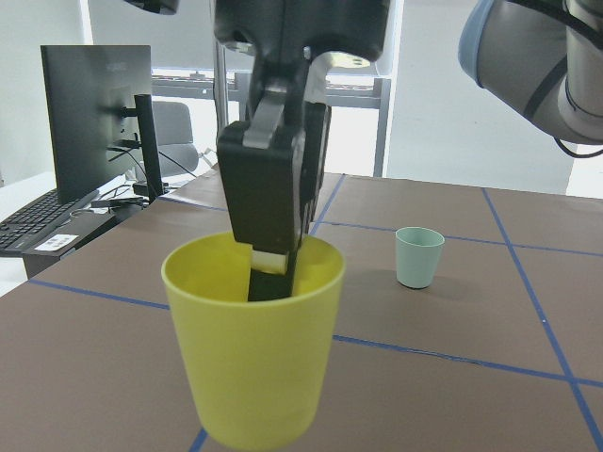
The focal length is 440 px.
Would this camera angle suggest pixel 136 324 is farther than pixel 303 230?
Yes

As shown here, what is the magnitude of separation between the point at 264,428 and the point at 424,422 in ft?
0.98

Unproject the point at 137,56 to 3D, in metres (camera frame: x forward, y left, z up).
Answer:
(1.141, 0.429, 0.447)

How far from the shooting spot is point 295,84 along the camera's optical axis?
18.6cm

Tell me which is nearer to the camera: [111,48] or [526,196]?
[111,48]

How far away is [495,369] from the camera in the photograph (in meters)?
0.55

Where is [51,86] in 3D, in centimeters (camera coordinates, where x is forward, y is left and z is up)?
(81.3, 46.6, 26.4)

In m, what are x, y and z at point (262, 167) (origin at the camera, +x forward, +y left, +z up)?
(0.181, 0.016, 0.025)

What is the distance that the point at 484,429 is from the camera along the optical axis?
0.46m

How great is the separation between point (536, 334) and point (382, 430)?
0.30m

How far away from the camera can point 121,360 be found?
21.35 inches

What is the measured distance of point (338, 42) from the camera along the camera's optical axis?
0.600 ft

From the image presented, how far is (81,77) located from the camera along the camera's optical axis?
0.90 meters

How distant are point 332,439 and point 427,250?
348 millimetres

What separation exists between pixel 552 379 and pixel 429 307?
0.622 ft

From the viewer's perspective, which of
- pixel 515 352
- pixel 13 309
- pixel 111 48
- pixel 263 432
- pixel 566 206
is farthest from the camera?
pixel 566 206

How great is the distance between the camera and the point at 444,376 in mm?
538

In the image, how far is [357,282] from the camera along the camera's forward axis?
73.6cm

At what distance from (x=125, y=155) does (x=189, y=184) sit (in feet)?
0.57

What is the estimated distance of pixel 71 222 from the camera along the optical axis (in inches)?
39.26

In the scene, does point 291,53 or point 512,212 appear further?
point 512,212

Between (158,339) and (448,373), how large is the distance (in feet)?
1.23

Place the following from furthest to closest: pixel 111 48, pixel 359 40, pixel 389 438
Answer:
pixel 111 48
pixel 389 438
pixel 359 40
